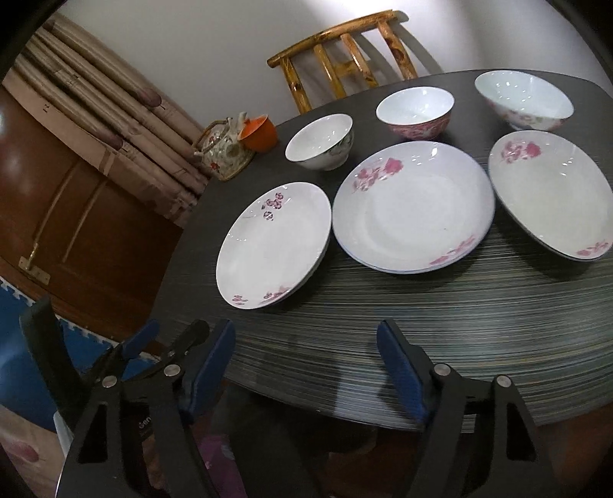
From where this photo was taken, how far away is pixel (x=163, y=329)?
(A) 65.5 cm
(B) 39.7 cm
B

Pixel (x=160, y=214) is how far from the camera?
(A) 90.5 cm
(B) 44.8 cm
A

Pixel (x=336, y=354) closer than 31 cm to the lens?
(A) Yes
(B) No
A

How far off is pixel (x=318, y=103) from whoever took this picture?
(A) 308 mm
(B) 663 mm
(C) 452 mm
B

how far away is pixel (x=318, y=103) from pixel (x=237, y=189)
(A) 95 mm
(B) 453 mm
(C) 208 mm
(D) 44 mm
B

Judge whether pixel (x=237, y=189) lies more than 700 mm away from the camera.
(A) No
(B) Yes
A

